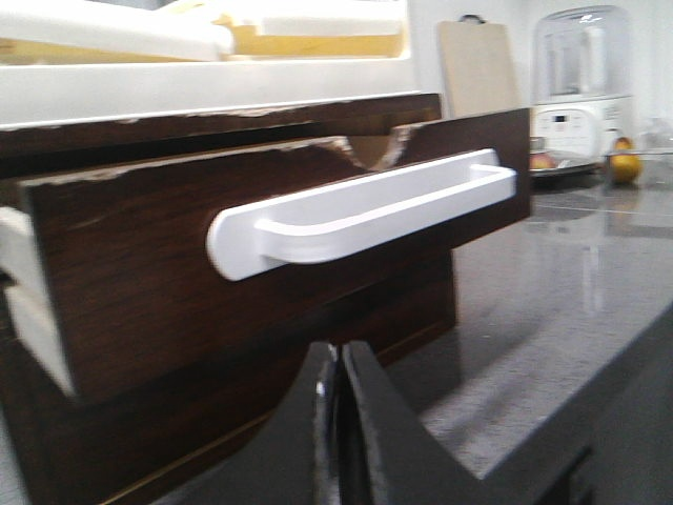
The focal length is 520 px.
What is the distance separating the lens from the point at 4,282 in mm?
238

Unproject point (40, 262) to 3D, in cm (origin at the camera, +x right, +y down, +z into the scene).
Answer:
(-9.5, 1.0, 16.7)

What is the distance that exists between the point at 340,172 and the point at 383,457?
0.187 meters

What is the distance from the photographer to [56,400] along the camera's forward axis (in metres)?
0.260

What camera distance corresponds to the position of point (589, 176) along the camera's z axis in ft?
3.408

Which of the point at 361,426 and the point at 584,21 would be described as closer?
the point at 361,426

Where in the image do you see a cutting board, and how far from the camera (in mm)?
(478, 68), 1323 mm

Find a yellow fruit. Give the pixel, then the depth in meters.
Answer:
(626,164), 0.997 meters

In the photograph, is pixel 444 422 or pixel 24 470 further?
pixel 444 422

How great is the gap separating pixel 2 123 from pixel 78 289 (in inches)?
4.49

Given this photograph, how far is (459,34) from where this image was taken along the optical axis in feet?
4.190

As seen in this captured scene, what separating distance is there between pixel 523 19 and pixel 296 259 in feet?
4.893

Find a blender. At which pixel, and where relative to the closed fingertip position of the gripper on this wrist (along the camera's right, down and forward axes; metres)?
[584, 74], offset (0.584, -0.405, 1.120)

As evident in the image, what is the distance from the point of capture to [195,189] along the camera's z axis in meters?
0.199

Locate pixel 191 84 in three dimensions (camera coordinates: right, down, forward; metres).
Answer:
(-0.081, -0.082, 0.292)

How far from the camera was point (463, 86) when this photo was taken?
1283mm

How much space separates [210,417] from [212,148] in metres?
0.161

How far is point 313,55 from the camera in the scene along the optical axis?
1.173 ft

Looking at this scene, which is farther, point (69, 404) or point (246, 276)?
point (69, 404)

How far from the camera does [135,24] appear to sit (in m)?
0.273
